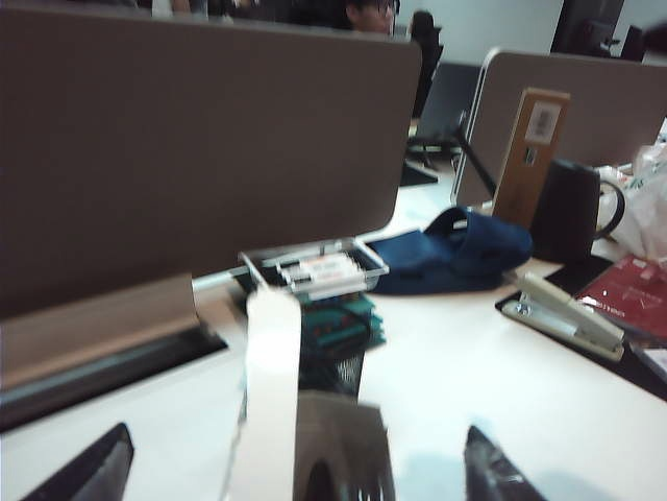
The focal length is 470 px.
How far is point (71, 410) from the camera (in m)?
0.47
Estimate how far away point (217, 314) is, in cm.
63.5
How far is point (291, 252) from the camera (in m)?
0.65
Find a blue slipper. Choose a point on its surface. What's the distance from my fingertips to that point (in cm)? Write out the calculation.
Where the fingertips would meet: pixel (296, 441), depth ≈ 9.5 cm
Blue slipper: pixel (464, 253), depth ≈ 72.8 cm
Ahead = object depth − fingertip depth = 72.8 − 9.5 = 63.3 cm
Right of the fingertips ≈ 19.7 cm
Down from the fingertips ≈ -3.6 cm
Distance = √(ahead² + right² + down²) = √(63.3² + 19.7² + (-3.6)²) = 66.4 cm
